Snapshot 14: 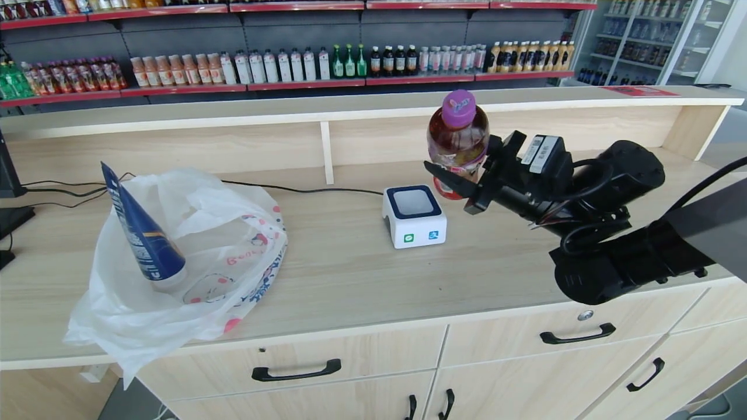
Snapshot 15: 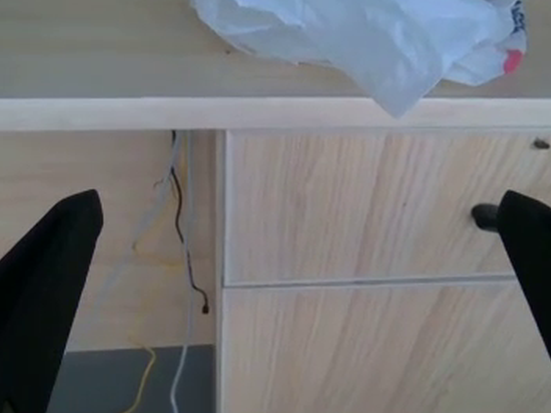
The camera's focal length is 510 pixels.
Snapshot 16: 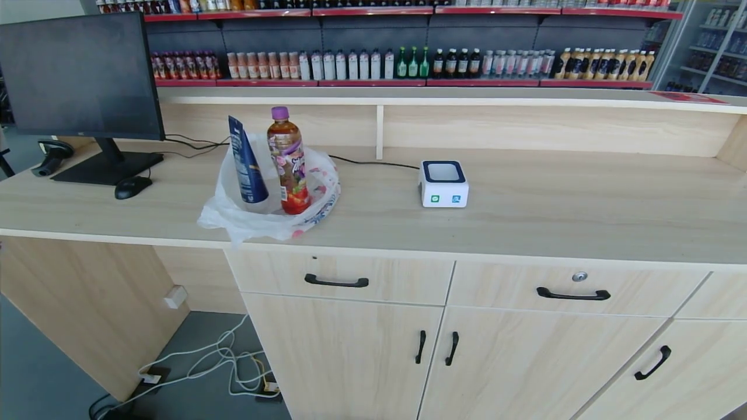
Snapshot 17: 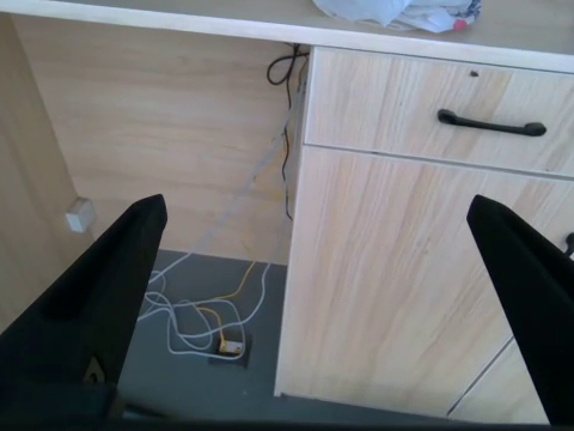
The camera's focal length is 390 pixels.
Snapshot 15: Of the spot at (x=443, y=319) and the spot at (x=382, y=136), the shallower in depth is the spot at (x=382, y=136).
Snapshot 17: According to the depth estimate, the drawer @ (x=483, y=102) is 0.47 metres from the camera.
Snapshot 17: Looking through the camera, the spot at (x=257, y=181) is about 1.18 metres away.
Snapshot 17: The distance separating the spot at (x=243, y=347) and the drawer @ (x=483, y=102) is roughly 0.97 metres.
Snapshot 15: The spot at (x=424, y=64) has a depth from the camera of 0.21 metres.
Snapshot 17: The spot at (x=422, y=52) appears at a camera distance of 0.44 metres.
